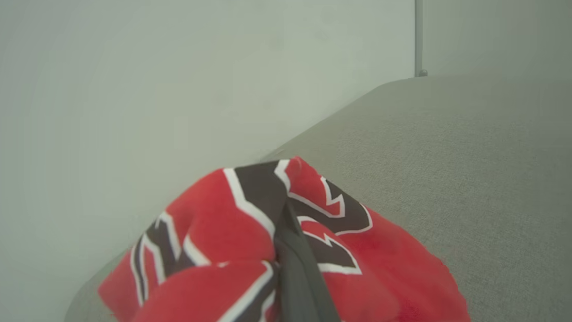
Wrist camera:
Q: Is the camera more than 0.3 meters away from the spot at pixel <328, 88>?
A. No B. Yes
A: B
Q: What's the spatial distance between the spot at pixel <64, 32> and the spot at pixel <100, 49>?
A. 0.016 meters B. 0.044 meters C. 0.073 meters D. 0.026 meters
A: B
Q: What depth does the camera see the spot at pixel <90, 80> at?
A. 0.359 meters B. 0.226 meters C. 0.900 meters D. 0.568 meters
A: A
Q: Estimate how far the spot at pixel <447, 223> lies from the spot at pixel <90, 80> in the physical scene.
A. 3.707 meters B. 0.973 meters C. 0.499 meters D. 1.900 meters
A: C
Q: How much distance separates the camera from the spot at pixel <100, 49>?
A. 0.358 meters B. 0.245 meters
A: A
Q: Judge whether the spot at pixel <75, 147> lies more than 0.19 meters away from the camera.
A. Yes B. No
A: A
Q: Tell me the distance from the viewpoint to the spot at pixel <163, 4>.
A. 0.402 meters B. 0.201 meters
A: A
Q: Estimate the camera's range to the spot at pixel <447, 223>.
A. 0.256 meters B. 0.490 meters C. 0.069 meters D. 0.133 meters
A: A
